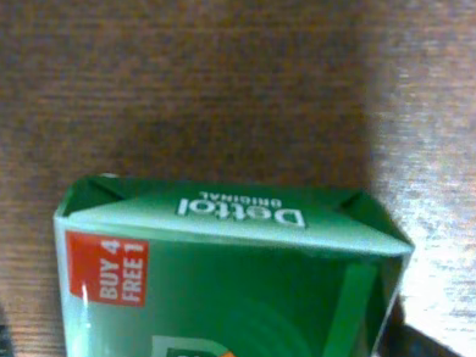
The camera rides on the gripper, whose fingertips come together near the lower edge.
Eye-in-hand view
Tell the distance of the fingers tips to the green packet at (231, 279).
0.043 metres
